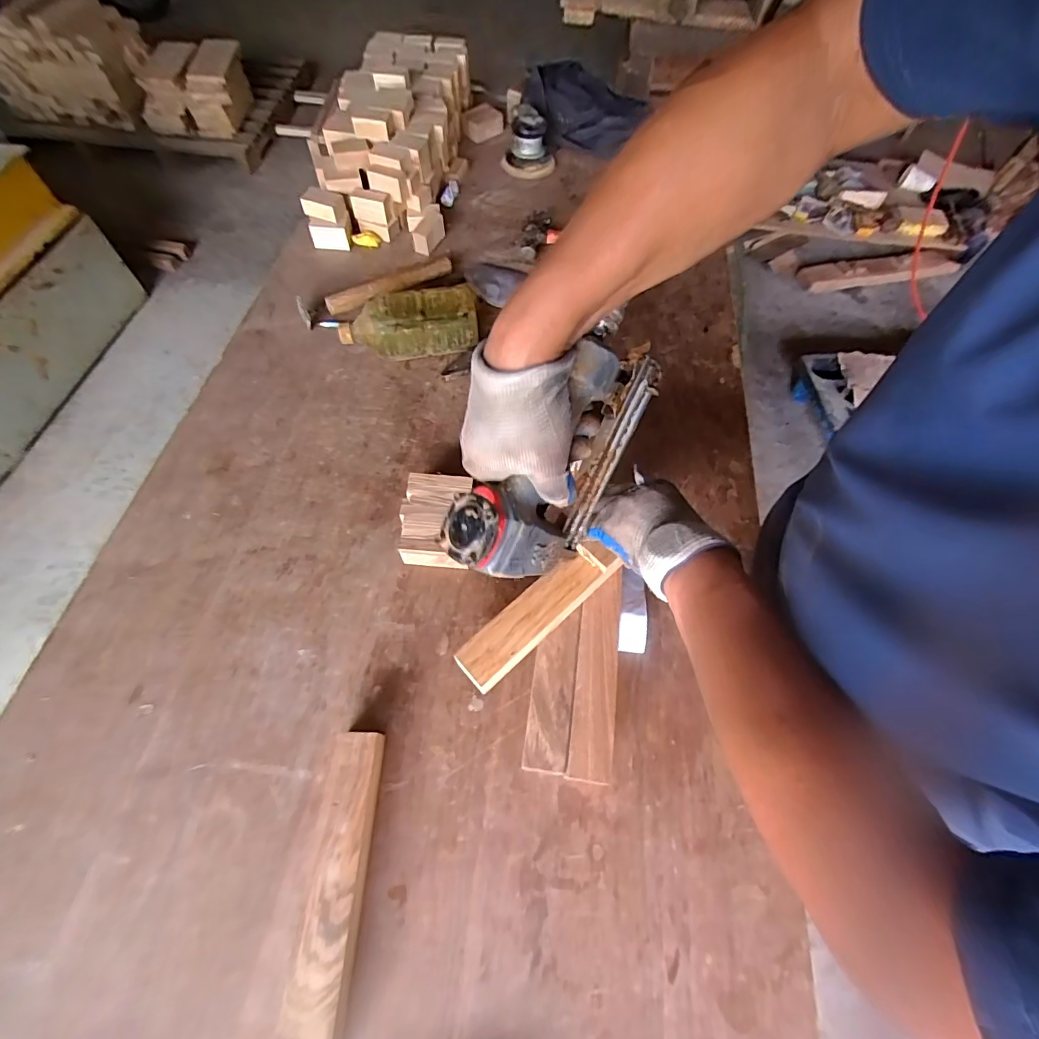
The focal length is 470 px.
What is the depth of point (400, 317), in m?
0.708
